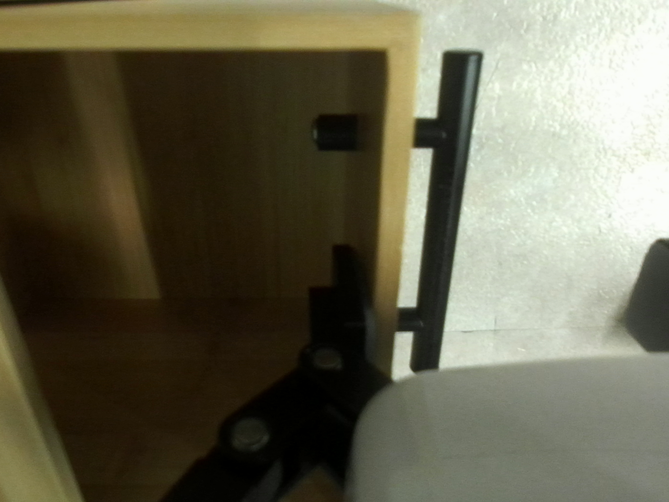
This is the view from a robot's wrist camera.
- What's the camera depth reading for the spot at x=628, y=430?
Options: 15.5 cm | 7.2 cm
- 7.2 cm
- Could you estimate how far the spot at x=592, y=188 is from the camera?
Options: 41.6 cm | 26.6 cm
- 26.6 cm
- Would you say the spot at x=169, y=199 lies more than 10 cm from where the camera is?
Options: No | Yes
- Yes
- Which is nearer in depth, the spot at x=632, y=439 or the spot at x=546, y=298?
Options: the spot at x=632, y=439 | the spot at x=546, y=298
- the spot at x=632, y=439
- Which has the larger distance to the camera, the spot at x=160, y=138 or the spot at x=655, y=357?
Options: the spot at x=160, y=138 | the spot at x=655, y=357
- the spot at x=160, y=138
